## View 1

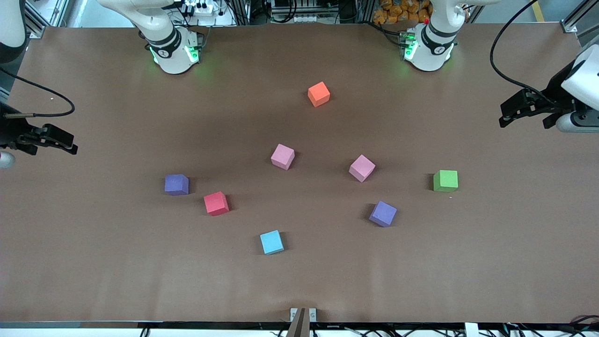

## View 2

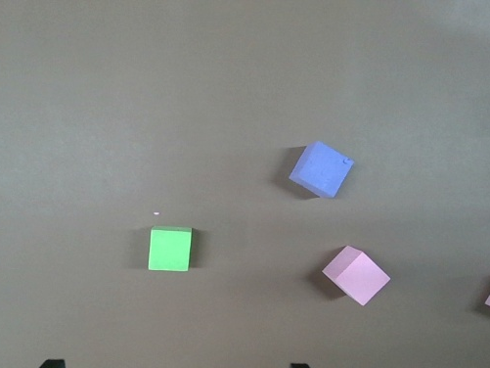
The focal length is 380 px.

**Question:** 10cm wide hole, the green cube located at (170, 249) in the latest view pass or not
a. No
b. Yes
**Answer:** b. Yes

